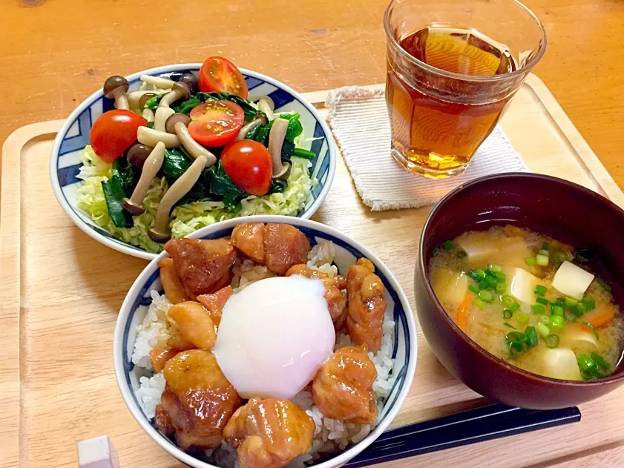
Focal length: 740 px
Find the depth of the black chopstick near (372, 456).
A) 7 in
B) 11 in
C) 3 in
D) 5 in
B
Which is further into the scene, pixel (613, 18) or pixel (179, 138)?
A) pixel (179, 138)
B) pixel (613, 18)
B
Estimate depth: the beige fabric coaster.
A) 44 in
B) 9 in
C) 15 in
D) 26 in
C
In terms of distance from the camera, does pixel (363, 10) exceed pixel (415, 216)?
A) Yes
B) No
A
